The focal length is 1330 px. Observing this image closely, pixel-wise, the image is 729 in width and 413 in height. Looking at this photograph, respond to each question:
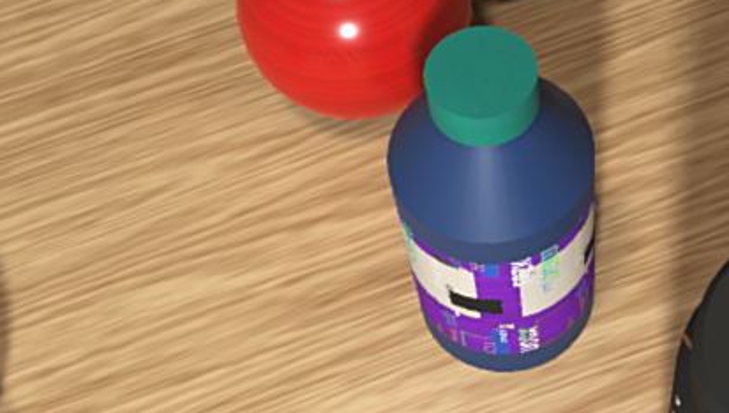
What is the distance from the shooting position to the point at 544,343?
0.425 m

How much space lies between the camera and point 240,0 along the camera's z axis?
46.4 centimetres

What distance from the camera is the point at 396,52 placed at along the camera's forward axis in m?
0.445

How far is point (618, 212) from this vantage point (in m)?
0.463

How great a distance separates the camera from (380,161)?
0.489m

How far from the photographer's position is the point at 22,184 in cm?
50.6
